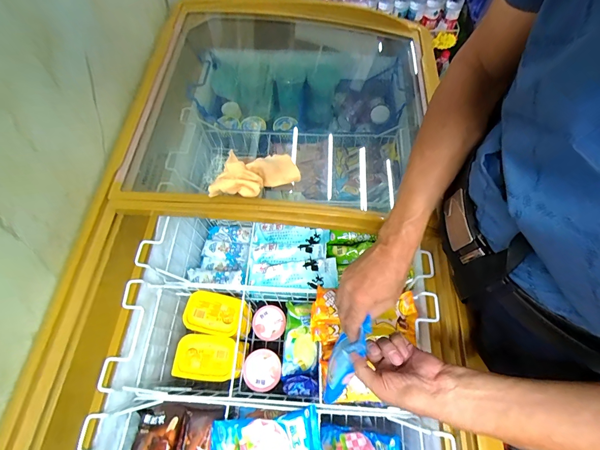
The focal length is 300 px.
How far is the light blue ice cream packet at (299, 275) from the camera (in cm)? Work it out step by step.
Endpoints: (248, 279), (337, 272)
Real size ~ 19.4 cm
Size in the image = sqrt((337 - 248)**2 + (279 - 272)**2) = 89 px
Distance from the camera = focal length * real size / size in the image = 300 * 19.4 / 89 = 65.4 cm
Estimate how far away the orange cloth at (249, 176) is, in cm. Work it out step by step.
Endpoints: (215, 178), (300, 179)
Real size ~ 14.9 cm
Size in the image = sqrt((300 - 215)**2 + (179 - 178)**2) = 85 px
Distance from the camera = focal length * real size / size in the image = 300 * 14.9 / 85 = 52.6 cm
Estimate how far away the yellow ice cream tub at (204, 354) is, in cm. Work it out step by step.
Endpoints: (174, 354), (243, 363)
Real size ~ 14.6 cm
Size in the image = sqrt((243 - 174)**2 + (363 - 354)**2) = 70 px
Distance from the camera = focal length * real size / size in the image = 300 * 14.6 / 70 = 62.6 cm
